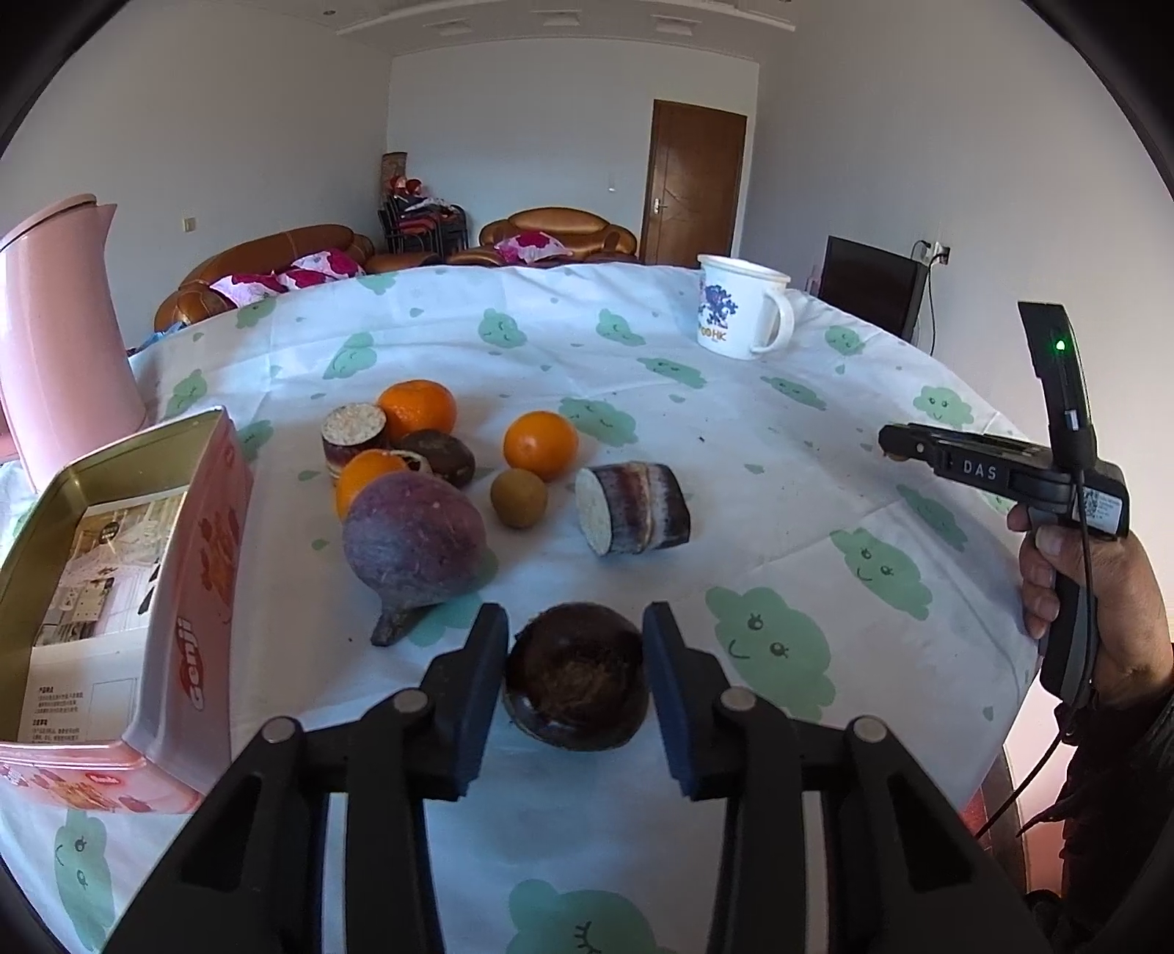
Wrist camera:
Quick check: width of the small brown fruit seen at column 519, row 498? about 26 mm
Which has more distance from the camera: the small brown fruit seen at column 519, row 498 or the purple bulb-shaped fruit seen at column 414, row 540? the small brown fruit
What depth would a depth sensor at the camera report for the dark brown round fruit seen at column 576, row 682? about 105 mm
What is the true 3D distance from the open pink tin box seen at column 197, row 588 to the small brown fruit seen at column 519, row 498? about 139 mm
